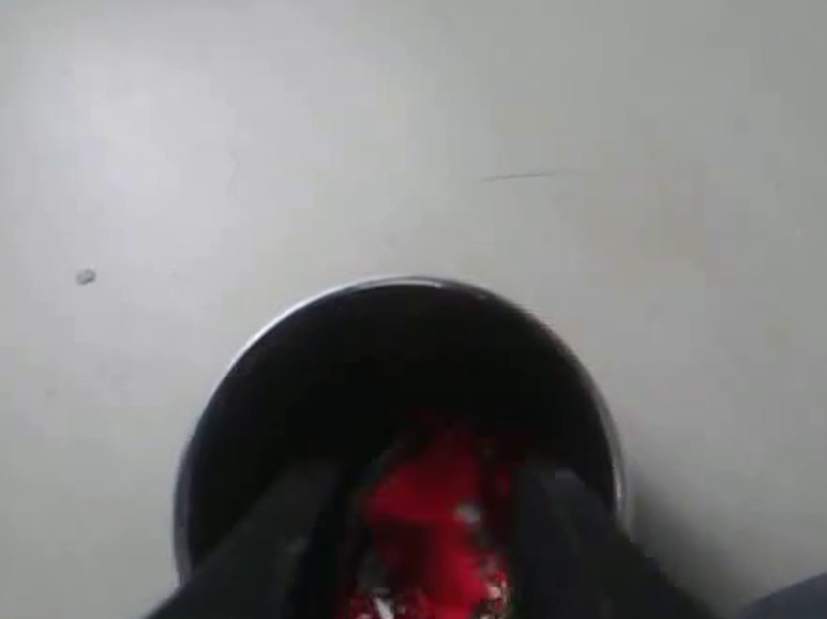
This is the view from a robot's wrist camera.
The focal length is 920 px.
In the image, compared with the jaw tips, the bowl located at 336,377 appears higher.
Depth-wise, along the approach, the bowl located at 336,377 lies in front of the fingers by 48 millimetres.
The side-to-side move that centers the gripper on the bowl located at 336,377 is 16 millimetres to the left.
